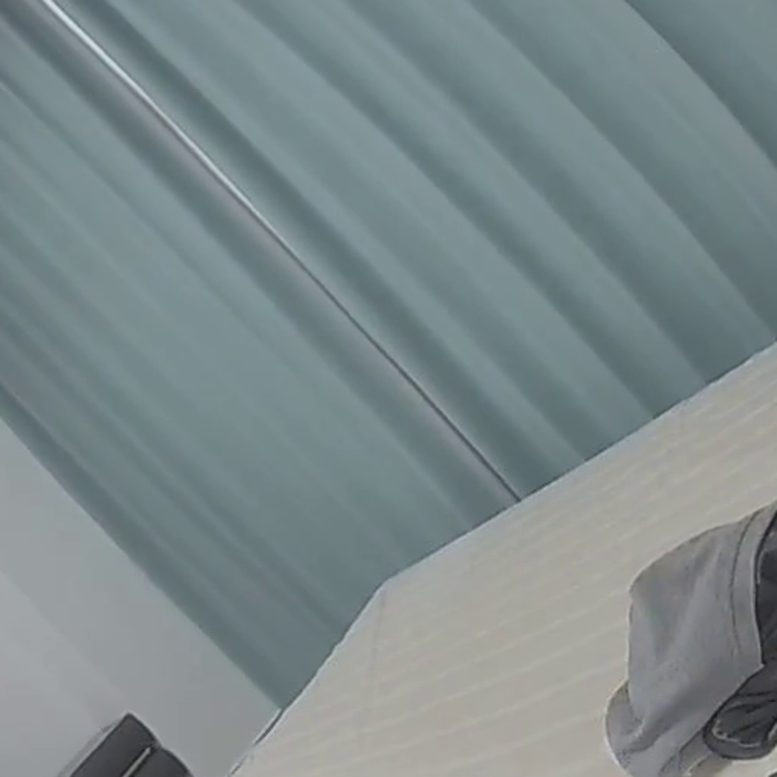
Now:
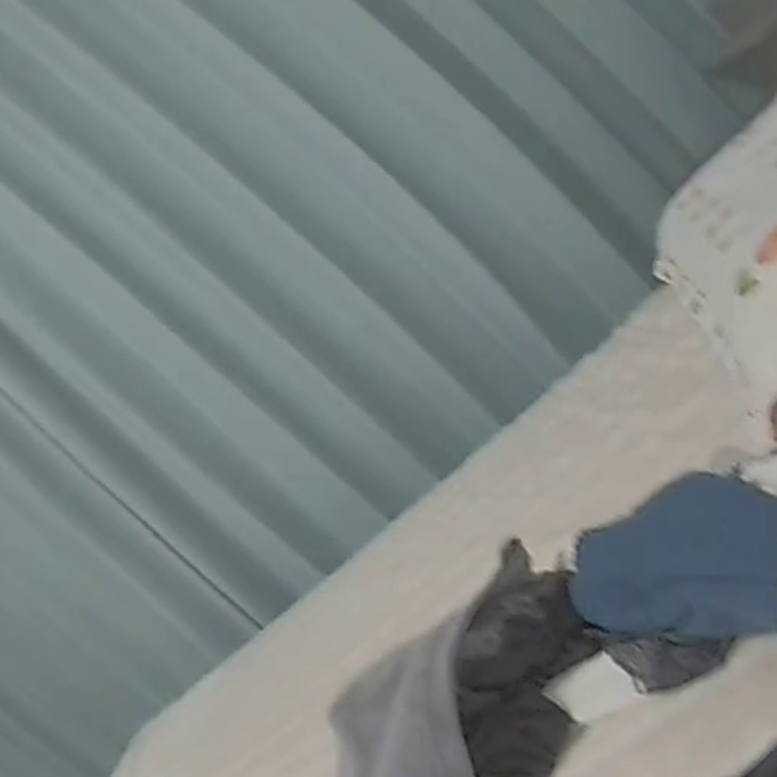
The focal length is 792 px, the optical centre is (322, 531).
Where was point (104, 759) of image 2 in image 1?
[336, 606]
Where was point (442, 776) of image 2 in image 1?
[734, 655]
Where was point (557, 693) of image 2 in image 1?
out of view
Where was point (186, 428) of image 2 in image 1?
[459, 298]
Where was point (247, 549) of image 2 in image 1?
[511, 421]
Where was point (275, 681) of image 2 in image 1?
[533, 554]
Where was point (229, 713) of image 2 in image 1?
[482, 576]
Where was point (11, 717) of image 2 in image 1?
[252, 558]
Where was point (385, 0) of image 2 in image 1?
out of view
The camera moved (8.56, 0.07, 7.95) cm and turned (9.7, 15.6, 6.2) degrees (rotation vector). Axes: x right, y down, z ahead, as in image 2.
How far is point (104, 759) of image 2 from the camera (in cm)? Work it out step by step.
Match in image 1: (336, 606)
Lens distortion: too large to triangulate
Depth by eye ≈ 245.3 cm
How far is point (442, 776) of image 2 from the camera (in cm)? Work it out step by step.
Match in image 1: (734, 655)
Lens distortion: too large to triangulate
Depth by eye ≈ 51.6 cm
